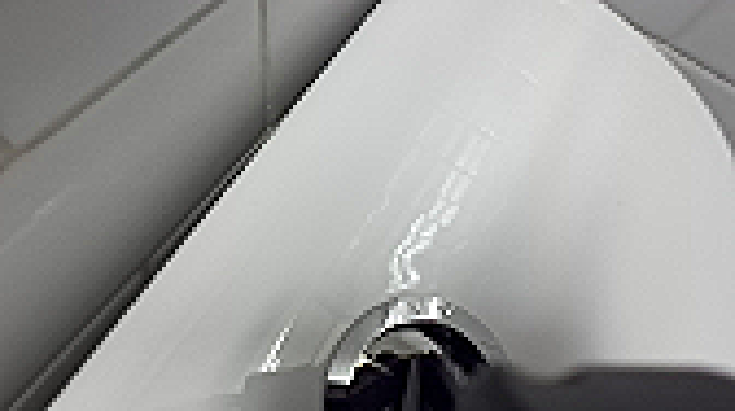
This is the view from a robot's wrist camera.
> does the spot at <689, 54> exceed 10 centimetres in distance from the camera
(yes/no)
yes
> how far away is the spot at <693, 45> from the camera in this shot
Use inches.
10 inches from the camera.
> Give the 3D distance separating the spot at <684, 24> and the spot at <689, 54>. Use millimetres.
My estimate is 21 millimetres.
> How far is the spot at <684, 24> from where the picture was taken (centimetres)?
Somewhere near 24 centimetres.
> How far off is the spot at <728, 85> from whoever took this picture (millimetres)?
The camera is 251 millimetres from the spot at <728, 85>.
